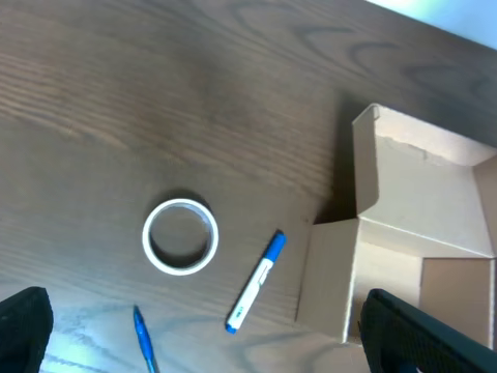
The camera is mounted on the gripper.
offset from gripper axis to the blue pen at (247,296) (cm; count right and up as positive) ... [+6, -24]
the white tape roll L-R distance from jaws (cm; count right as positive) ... -4
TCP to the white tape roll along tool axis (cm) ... 29
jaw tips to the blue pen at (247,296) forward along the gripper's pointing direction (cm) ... 25
